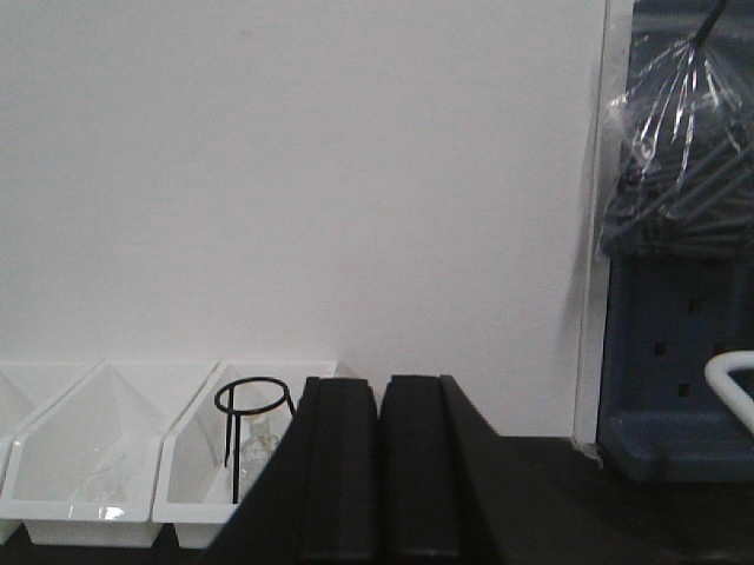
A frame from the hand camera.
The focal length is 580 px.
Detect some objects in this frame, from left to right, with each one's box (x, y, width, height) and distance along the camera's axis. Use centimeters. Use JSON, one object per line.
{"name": "white plastic bin", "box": [0, 361, 217, 186], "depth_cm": 70.1}
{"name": "white plastic bin", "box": [0, 363, 94, 181], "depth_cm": 78.6}
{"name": "white plastic bin", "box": [153, 361, 184, 188], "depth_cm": 63.1}
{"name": "black ring stand", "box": [214, 377, 82, 127], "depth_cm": 69.3}
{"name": "clear bottle", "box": [239, 414, 40, 85], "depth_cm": 64.2}
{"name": "clear plastic bag", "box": [601, 1, 153, 258], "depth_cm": 61.6}

